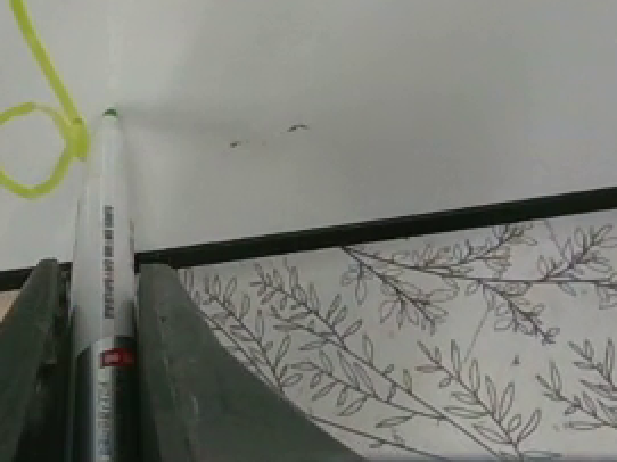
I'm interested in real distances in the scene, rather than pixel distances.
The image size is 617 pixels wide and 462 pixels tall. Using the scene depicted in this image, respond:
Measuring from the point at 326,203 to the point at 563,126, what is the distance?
5.3 centimetres

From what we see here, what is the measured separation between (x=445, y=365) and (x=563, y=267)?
0.040 m

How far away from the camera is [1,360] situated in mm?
101

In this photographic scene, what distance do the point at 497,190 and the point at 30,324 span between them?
144mm

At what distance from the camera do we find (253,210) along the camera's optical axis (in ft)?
0.746

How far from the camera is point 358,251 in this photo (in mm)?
260

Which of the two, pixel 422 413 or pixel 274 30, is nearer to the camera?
pixel 274 30

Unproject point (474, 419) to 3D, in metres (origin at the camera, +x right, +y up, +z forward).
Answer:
(0.038, -0.044, 0.248)

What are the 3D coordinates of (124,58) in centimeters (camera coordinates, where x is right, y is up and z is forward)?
(-3.8, 3.6, 20.0)

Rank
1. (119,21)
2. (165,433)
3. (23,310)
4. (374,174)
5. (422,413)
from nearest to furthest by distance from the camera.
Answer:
(165,433) < (23,310) < (119,21) < (374,174) < (422,413)

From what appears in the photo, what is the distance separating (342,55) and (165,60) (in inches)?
1.45

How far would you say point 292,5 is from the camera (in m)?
0.200

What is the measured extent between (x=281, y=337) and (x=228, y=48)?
8.1 cm

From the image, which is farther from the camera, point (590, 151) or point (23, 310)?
point (590, 151)

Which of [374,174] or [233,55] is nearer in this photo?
[233,55]

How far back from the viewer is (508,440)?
247mm

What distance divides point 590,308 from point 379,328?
0.169 ft

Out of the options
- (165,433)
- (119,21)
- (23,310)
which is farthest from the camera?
(119,21)

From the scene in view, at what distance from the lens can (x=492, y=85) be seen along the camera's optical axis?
21.7 cm

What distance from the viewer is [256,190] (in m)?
0.225

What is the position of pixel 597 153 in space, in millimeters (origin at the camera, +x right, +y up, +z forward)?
(62, 18, 231)

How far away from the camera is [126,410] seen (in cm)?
11.4

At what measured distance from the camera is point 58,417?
0.330ft
